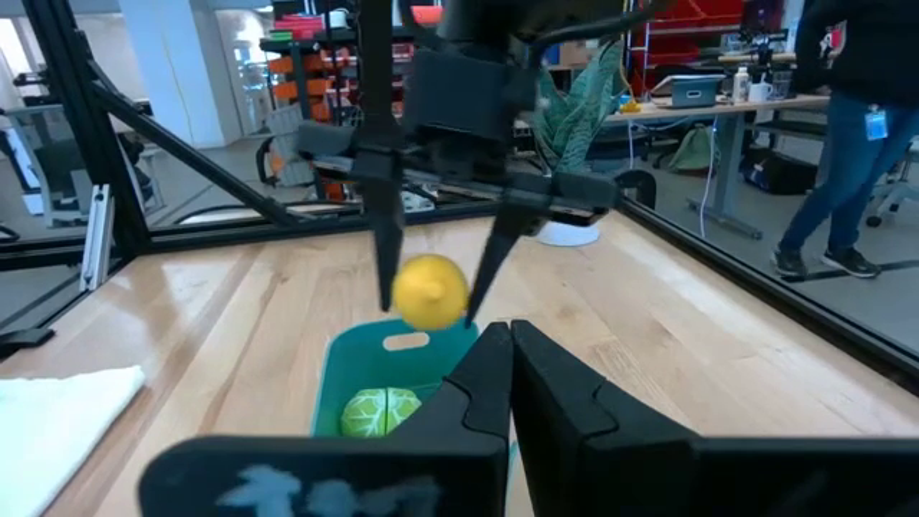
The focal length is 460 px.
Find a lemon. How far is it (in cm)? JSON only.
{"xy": [430, 292], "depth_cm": 24.7}
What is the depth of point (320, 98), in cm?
213.5
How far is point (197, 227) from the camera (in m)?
0.653
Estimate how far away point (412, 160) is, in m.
0.268
